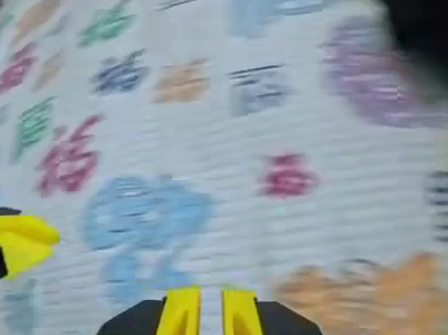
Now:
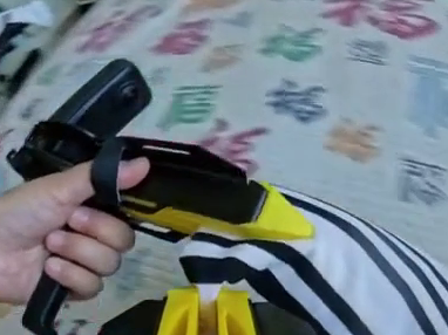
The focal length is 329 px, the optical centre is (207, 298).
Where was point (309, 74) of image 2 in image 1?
[126, 44]
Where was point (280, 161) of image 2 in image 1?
[117, 138]
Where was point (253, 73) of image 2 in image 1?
[77, 68]
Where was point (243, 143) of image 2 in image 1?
[81, 138]
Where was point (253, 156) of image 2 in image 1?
[92, 146]
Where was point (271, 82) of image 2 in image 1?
[93, 69]
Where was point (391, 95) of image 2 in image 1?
[205, 23]
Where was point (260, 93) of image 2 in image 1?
[86, 83]
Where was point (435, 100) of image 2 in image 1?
[254, 4]
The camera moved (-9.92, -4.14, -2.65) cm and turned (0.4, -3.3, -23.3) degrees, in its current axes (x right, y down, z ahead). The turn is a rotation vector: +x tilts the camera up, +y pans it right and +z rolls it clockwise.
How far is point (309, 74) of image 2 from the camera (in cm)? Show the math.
Same point in image 1: (126, 44)
Lens distortion: too large to triangulate
Estimated depth ≈ 42.9 cm
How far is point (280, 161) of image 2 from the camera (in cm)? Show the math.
Same point in image 1: (117, 138)
Lens distortion: too large to triangulate
Estimated depth ≈ 40.5 cm
